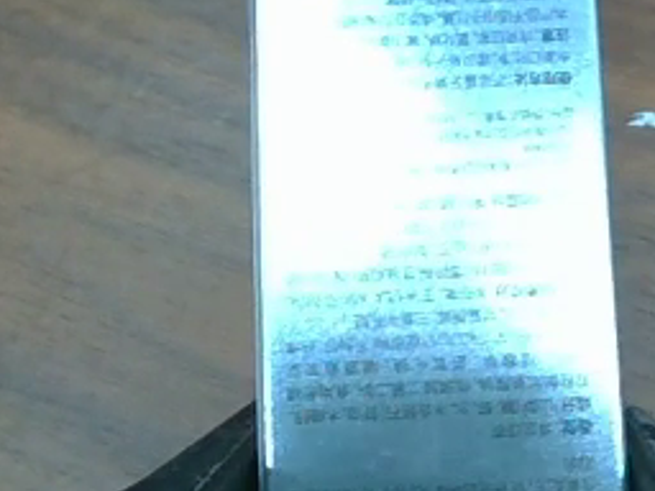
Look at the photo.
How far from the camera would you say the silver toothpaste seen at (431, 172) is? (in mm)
124
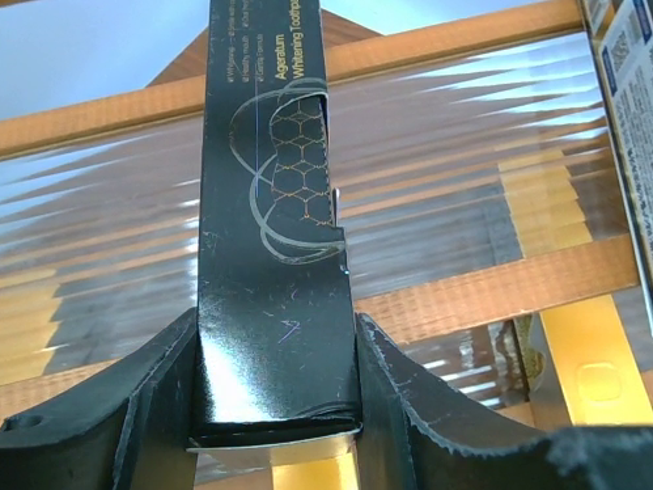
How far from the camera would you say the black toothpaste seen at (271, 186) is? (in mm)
149
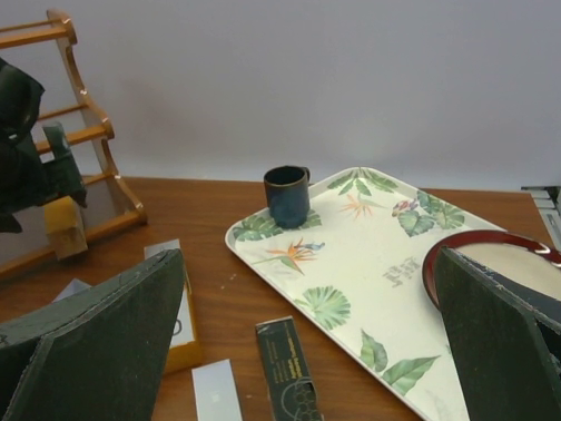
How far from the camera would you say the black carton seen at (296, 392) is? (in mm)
399
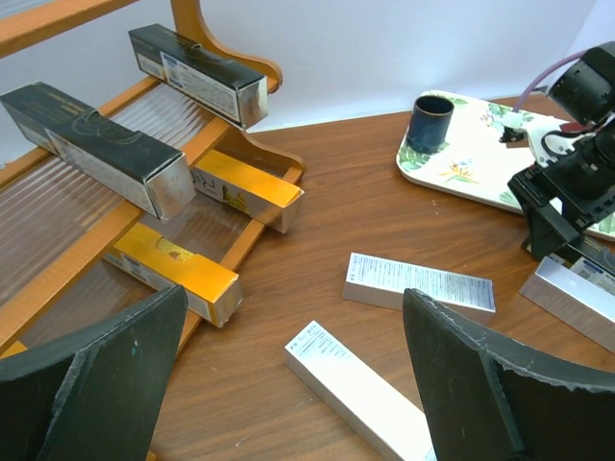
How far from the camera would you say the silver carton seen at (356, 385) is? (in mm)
349
